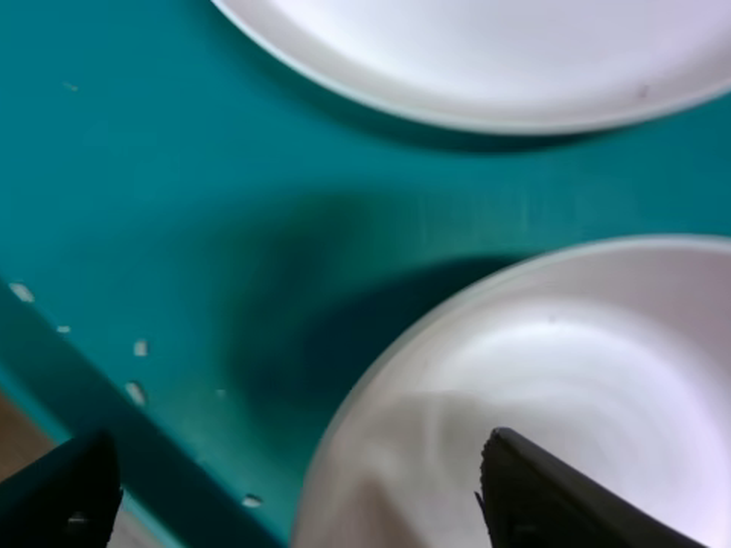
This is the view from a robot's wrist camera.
Lining my fingers up with the plate at pixel (521, 67) takes a sideways move of 0.06 meters to the right.
From where the picture was taken, the plate at pixel (521, 67) is about 0.13 meters away.
